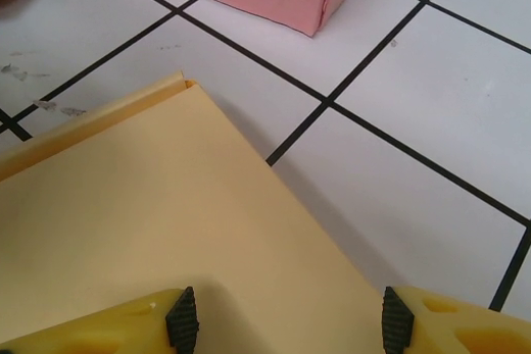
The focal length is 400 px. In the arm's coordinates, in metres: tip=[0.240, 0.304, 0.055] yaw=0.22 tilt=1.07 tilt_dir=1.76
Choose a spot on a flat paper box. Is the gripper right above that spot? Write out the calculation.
Flat paper box: pixel (106, 208)
Spot straight below the gripper: (288, 315)
Offset right in the image ≈ -0.050 m
Offset up in the image ≈ 0.029 m
Image right, in the arm's axes = (cos(yaw), sin(yaw)) = (cos(0.22), sin(0.22)) = (0.976, 0.218)
Image up, in the arm's axes = (-sin(yaw), cos(yaw)) = (-0.218, 0.976)
Move = offset right × image right + offset up × image up = -0.050 × (0.976, 0.218) + 0.029 × (-0.218, 0.976) = (-0.055, 0.017) m
Goal = tip + move = (0.240, 0.304) + (-0.055, 0.017) = (0.185, 0.321) m
Distance to move = √((-0.055)² + 0.017²) = 0.058 m
Lined up (within 0.02 m)? 0.058 ≥ 0.02, so no
